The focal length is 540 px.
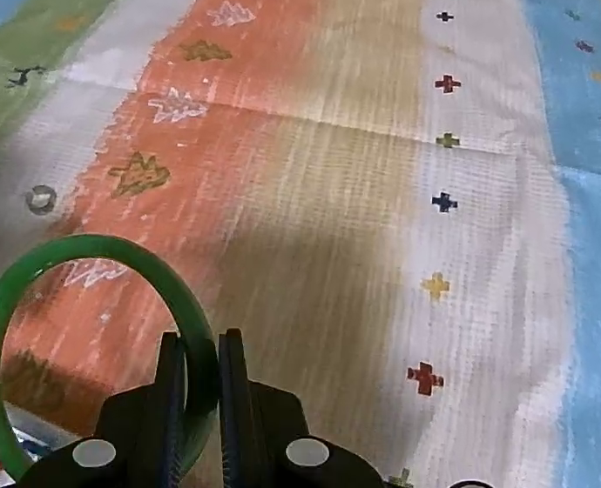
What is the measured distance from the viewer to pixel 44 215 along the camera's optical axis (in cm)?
30.5

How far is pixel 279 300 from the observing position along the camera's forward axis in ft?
0.93

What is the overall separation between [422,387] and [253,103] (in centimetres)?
22.4

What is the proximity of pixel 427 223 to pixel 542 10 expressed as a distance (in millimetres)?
318

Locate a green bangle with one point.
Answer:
(71, 264)

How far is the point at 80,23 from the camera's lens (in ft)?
1.40

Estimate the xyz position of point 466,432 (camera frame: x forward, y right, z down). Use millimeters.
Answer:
(240, 83, 90)

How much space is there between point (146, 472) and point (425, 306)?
227 mm

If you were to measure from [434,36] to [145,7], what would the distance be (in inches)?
10.22

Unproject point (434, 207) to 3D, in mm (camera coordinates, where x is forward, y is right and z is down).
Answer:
(320, 82, -22)

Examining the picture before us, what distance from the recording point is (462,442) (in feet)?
0.78

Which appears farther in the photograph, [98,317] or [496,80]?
[496,80]

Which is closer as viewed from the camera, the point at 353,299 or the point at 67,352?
the point at 67,352

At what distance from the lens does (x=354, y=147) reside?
34.7 cm

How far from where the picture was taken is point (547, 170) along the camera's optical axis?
339 millimetres

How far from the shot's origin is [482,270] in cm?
29.6

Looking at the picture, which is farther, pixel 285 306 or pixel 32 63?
pixel 32 63

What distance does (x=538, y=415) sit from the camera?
0.801ft
